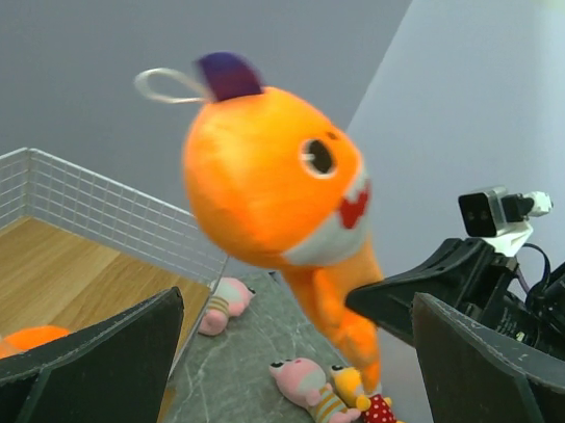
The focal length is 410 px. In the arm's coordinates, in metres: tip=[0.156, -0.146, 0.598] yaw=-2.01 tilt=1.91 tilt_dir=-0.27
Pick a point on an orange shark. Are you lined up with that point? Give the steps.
Orange shark: at (278, 189)
Going straight down, the gripper lands: below the picture
Offset right in the picture ~ -0.017 m
Offset up in the picture ~ 0.084 m
Picture right, in the arm's axes = (cos(yaw), sin(yaw)) = (cos(-2.01), sin(-2.01)) = (-0.425, -0.905)
Picture up, in the arm's axes = (-sin(yaw), cos(yaw)) = (0.905, -0.425)
Move = offset right * picture right + offset up * picture up = -0.017 * (-0.425, -0.905) + 0.084 * (0.905, -0.425) = (0.083, -0.020) m
Target = tip + move = (0.156, -0.146) + (0.083, -0.020) = (0.239, -0.166) m
Length of the move = sqrt(0.083**2 + (-0.020)**2) = 0.085 m
Lined up (within 0.02 m)? 0.085 >= 0.02, so no
